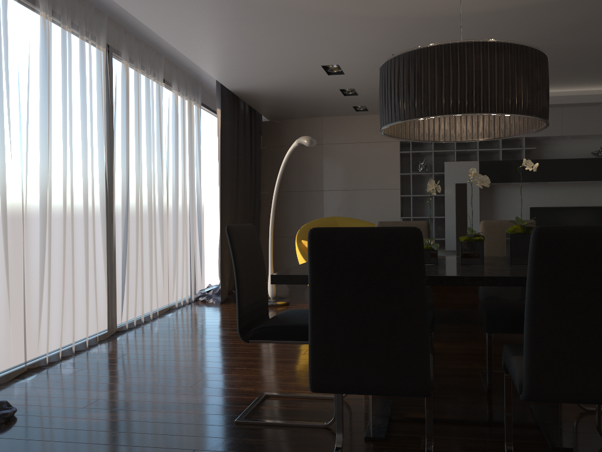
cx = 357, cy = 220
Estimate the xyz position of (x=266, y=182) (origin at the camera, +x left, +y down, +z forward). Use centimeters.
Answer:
(142, -59, 806)

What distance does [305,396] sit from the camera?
2.85 m

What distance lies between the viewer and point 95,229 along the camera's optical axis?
164 inches

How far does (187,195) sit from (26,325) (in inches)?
115

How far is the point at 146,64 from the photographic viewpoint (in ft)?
16.4

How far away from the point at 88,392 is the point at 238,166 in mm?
4278

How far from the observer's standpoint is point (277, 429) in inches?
95.8

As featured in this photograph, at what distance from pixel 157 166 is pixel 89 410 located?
9.97 feet

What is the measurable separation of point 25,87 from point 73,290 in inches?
57.0

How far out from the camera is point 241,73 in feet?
17.6

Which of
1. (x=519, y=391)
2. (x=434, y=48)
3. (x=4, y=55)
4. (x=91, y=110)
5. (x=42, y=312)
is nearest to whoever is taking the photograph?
(x=519, y=391)

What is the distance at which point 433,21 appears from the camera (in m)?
4.00

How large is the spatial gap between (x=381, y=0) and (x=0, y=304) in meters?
3.12

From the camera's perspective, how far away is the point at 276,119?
25.9 ft

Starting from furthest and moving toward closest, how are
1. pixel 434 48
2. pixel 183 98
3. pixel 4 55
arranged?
pixel 183 98 → pixel 4 55 → pixel 434 48

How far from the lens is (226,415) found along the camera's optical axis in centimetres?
262

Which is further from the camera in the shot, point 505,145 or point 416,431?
point 505,145

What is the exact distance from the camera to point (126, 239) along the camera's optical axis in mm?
4534

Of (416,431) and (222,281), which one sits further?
(222,281)

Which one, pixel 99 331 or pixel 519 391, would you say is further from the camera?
pixel 99 331

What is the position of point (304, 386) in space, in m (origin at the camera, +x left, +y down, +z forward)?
(0.32, 0.98, 3.05)

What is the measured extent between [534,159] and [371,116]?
8.16 feet

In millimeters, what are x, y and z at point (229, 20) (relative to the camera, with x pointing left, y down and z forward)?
(977, -1524, 3945)
